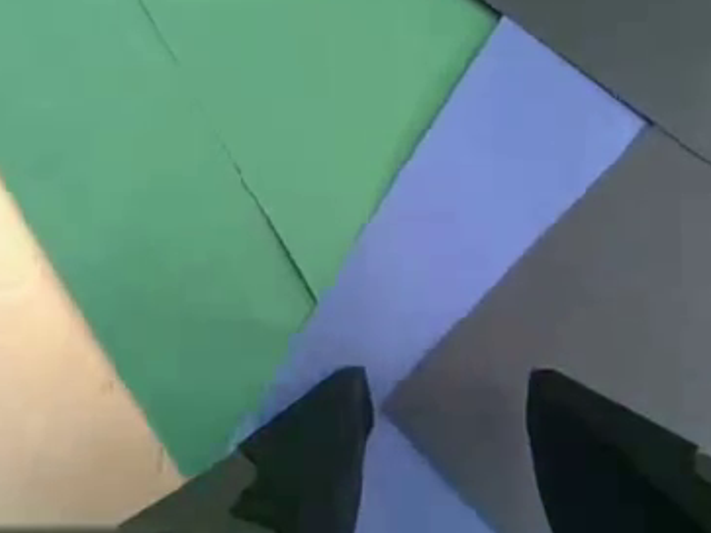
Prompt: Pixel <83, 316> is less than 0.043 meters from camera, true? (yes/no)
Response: No.

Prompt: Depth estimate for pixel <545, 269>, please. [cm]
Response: 13.3 centimeters or so.

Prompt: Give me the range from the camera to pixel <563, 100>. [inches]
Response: Depth: 5.7 inches.

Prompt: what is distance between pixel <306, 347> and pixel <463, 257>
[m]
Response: Around 0.037 meters.

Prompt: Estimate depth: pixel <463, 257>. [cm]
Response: Around 12.9 centimeters.

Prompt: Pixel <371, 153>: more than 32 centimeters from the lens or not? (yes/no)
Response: No.

